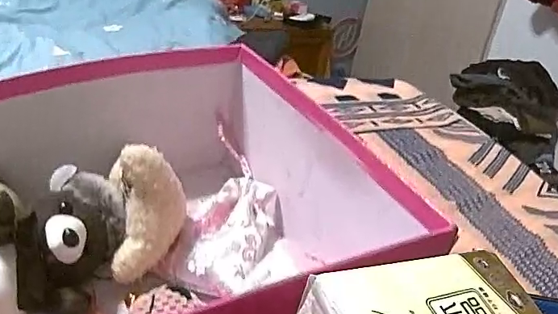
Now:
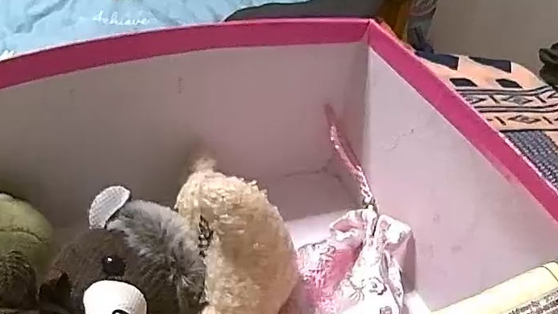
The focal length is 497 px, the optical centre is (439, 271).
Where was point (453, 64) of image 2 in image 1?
[341, 85]
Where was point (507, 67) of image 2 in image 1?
[390, 84]
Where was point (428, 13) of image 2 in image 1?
[349, 53]
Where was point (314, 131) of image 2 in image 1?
[208, 130]
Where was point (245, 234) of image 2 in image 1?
[148, 178]
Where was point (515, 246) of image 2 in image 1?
[332, 177]
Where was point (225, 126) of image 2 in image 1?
[143, 129]
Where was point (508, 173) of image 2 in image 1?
[322, 128]
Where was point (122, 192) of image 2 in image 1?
[72, 168]
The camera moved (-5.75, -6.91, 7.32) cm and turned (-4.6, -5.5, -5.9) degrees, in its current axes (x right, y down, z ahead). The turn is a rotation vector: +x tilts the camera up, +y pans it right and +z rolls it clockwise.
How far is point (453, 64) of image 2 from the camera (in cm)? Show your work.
In image 1: (341, 85)
Lens distortion: too large to triangulate
Estimated depth: about 51.8 cm
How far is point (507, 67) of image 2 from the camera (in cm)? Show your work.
In image 1: (390, 84)
Lens distortion: too large to triangulate
Estimated depth: about 56.0 cm
